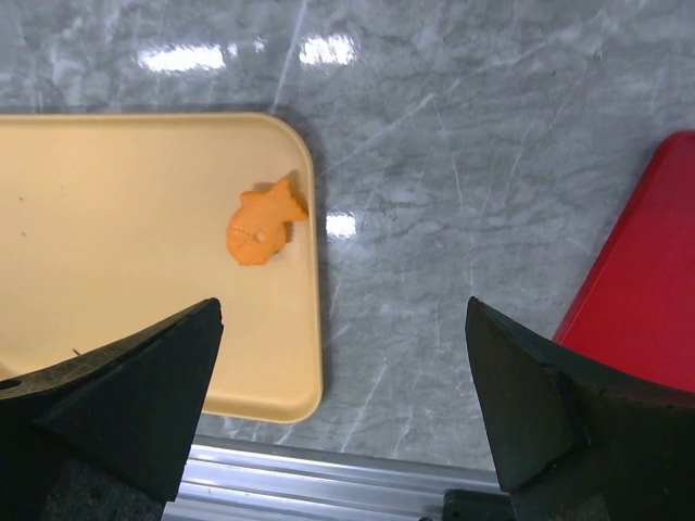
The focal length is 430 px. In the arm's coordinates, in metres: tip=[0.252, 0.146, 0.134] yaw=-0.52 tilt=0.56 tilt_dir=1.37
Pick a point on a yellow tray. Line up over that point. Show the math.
Yellow tray: pixel (119, 205)
Going straight down, the gripper lands at: (388, 220)
Offset right in the picture ≈ -0.185 m
Offset up in the picture ≈ 0.003 m
Picture right, in the arm's axes = (cos(yaw), sin(yaw)) = (cos(-0.52), sin(-0.52)) = (0.868, -0.497)
Picture up, in the arm's axes = (-sin(yaw), cos(yaw)) = (0.497, 0.868)
Move = offset right × picture right + offset up × picture up = -0.185 × (0.868, -0.497) + 0.003 × (0.497, 0.868) = (-0.159, 0.095) m
Target = tip + move = (0.252, 0.146) + (-0.159, 0.095) = (0.093, 0.241) m
Length of the move = √((-0.159)² + 0.095²) = 0.185 m
Lined up before the move (within 0.02 m)? 0.185 ≥ 0.02, so no
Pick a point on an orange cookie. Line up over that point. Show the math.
Orange cookie: pixel (256, 233)
Going straight down, the gripper lands at: (388, 220)
Offset right in the picture ≈ -0.079 m
Offset up in the picture ≈ -0.007 m
Picture right, in the arm's axes = (cos(yaw), sin(yaw)) = (cos(-0.52), sin(-0.52)) = (0.868, -0.497)
Picture up, in the arm's axes = (-sin(yaw), cos(yaw)) = (0.497, 0.868)
Move = offset right × picture right + offset up × picture up = -0.079 × (0.868, -0.497) + (-0.007) × (0.497, 0.868) = (-0.072, 0.033) m
Target = tip + move = (0.252, 0.146) + (-0.072, 0.033) = (0.180, 0.179) m
Length of the move = √((-0.072)² + 0.033²) = 0.079 m
Lined up before the move (within 0.02 m)? 0.079 ≥ 0.02, so no
